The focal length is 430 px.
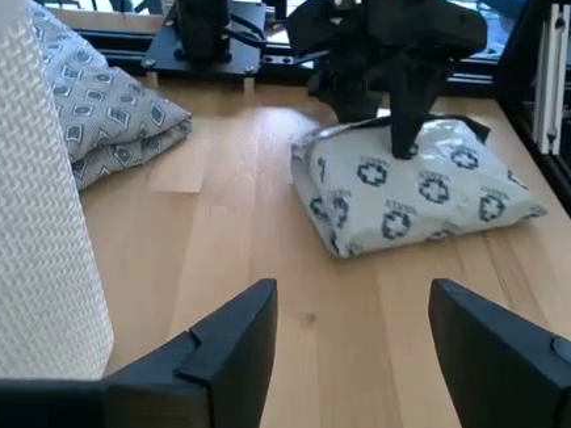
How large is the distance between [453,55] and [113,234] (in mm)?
295

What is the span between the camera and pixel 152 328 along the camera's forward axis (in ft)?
0.918

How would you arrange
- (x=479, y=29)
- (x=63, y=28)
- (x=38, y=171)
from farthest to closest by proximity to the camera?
(x=63, y=28)
(x=479, y=29)
(x=38, y=171)

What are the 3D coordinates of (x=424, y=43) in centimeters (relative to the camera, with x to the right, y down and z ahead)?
(10.2, -12.4, 30.9)

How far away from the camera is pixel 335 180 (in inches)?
13.05

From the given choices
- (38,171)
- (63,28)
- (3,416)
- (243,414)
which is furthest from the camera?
(63,28)

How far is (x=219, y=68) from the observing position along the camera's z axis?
1.556 ft

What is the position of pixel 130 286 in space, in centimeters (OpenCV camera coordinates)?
(-10.9, 5.1, 30.1)

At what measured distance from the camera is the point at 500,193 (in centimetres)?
34.1

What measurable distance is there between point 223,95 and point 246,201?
0.555ft

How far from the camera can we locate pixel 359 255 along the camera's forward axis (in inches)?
13.21

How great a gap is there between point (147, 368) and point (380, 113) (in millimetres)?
412

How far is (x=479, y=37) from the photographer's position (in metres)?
0.308

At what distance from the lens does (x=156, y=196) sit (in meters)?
0.366

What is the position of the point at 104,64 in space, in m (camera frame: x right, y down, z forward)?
(-0.174, -0.144, 0.418)

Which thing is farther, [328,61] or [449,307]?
[328,61]

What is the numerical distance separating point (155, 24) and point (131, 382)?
23.27 inches

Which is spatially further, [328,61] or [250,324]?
[328,61]

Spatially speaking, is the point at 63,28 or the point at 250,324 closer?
the point at 250,324

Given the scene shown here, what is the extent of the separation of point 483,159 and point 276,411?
10.30 inches

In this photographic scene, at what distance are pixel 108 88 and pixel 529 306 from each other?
395 millimetres

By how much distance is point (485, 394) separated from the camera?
0.071 meters

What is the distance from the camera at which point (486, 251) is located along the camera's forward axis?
34.7 cm
